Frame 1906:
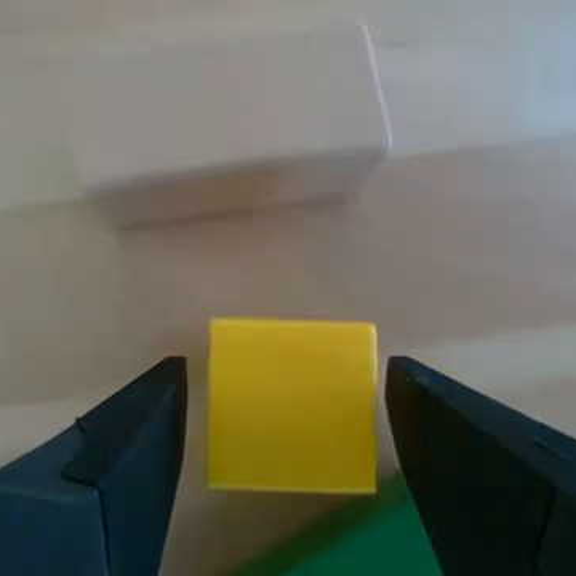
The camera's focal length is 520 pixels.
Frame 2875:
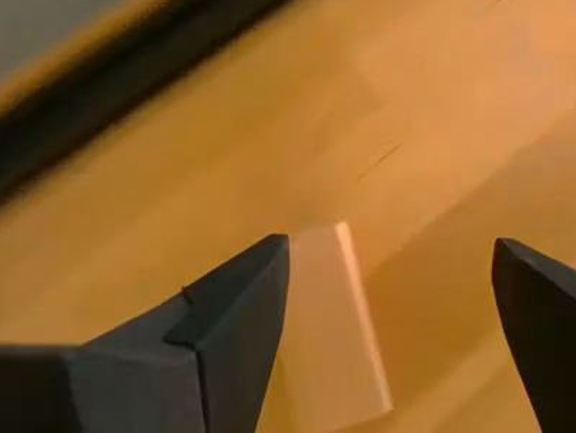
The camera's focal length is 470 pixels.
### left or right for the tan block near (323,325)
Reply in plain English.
Pretty sure it's left.

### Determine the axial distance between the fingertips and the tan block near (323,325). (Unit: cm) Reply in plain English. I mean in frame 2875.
About 4.5 centimeters, forward only.

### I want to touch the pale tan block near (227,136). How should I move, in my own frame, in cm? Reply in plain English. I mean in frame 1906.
That's 1.1 centimeters to the left, 4.9 centimeters up and 0.9 centimeters forward.

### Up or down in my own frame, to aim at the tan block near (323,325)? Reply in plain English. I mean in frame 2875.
Down, in its own frame.

